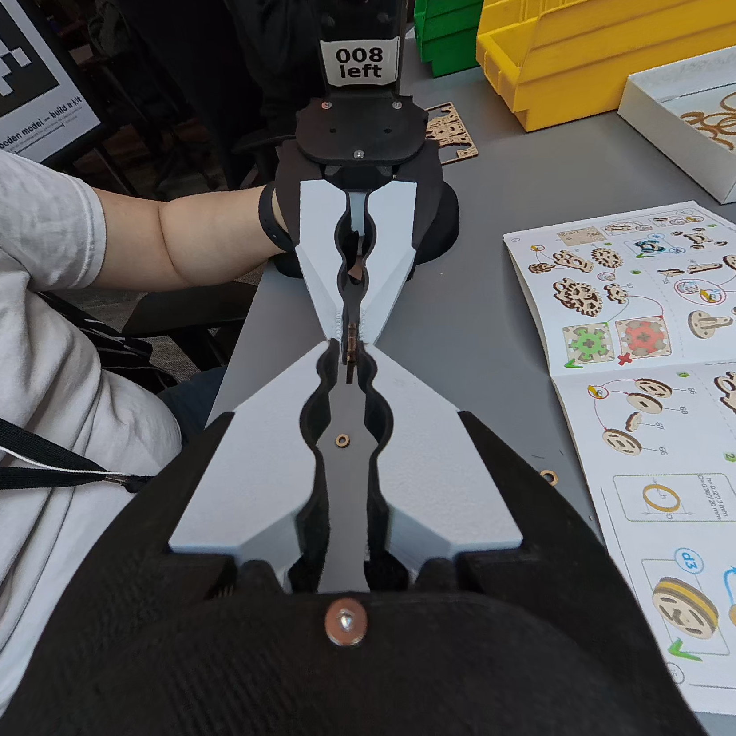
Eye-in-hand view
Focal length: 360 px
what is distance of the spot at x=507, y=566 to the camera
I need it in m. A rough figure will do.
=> 0.06 meters
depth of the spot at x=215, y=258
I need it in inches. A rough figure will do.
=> 15 inches
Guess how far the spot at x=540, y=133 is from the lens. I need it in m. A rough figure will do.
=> 0.41 meters
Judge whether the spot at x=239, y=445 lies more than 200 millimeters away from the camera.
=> Nope
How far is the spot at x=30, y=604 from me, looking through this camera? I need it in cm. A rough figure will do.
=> 23 centimeters
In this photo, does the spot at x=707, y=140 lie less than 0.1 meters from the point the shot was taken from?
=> Nope
